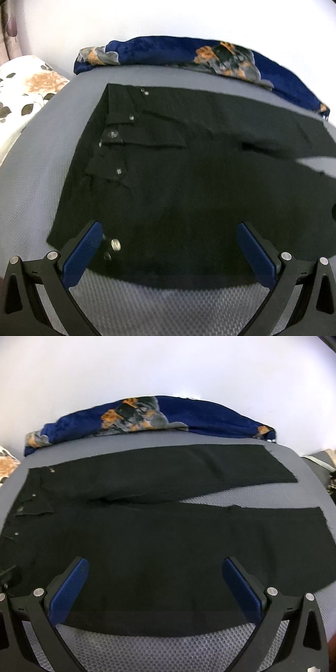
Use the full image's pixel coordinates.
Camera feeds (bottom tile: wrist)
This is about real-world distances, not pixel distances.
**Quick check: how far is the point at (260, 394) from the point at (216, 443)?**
Roughly 32.5 centimetres.

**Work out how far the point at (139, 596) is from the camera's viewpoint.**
Roughly 17.1 centimetres from the viewpoint.

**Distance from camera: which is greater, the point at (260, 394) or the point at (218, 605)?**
The point at (260, 394) is farther.

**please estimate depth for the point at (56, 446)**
That's 49.2 centimetres.

